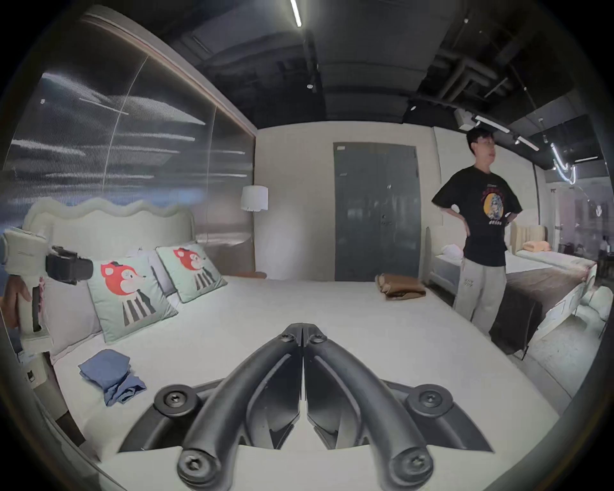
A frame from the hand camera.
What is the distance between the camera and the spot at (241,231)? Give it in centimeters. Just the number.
261.9
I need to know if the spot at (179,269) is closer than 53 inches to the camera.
yes
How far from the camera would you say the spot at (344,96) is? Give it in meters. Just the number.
1.981
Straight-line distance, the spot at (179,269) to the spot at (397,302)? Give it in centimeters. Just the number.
130.2
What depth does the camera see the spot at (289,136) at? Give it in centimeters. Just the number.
280.2
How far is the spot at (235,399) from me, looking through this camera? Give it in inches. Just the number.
1.8
